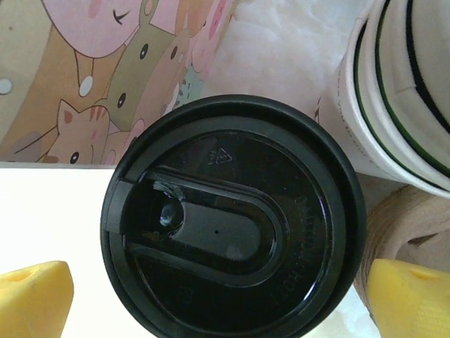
Does reaching the paper bag @ column 105, row 47 mean moving the hand left or right?
Left
Verify: TCP axis passes within 2 centimetres of the takeout coffee @ column 231, row 229. Write 1 for yes and 0 for no.
1
